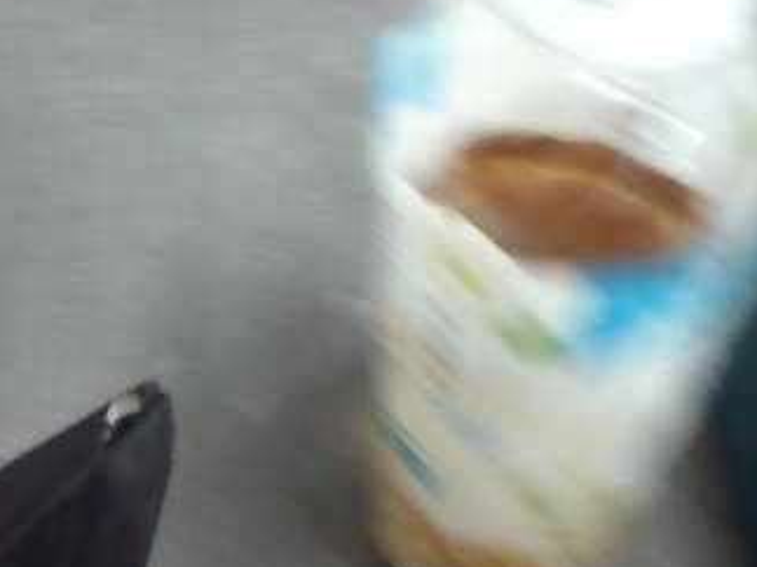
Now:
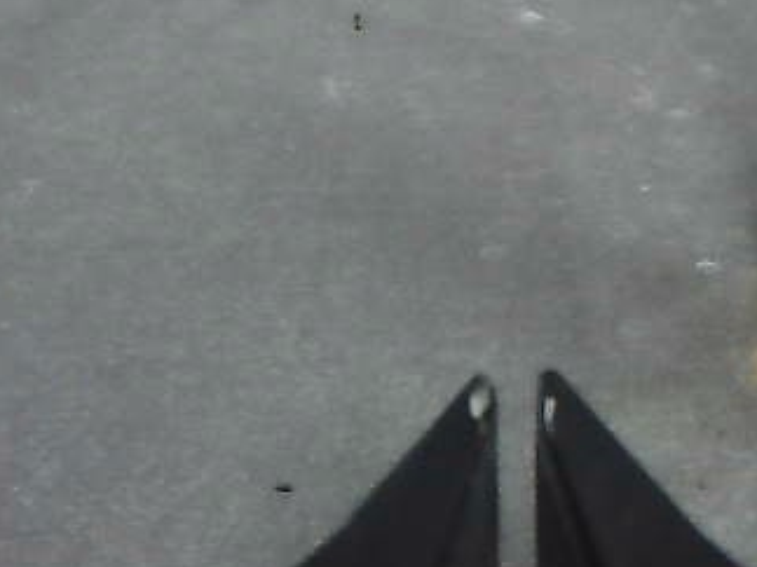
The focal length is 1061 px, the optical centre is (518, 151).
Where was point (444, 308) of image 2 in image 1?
[60, 388]
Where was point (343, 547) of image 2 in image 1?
on the gripper
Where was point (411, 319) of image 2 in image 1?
[23, 408]
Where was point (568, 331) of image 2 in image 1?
[189, 407]
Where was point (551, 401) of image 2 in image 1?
on the gripper
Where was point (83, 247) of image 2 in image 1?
out of view
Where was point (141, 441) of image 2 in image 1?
out of view
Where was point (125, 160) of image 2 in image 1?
out of view
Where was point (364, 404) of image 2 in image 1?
out of view
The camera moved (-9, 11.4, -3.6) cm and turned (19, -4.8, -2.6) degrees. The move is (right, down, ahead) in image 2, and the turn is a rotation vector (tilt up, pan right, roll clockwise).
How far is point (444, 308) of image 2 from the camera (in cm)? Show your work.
Same point in image 1: (60, 388)
Lens distortion: small
Without the rotation = (60, 388) rotated by (-19, 4.8, 2.6) degrees = (88, 764)
Parallax in y = 764 - 308 = 456 px
Pixels from centre = 764 - 151 = 613 px
Depth = (focal length * move down - pixels from centre * move ahead) / parallax = (1061 * 11.4 - 613 * (-3.6)) / 456 = (12095.4 - (-2206.8)) / 456 = 14302.2 / 456 = 31.4 cm
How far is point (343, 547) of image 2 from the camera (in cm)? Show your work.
Same point in image 1: it moves with the camera, so can't triangulate
Depth by eye ~ 8.4 cm
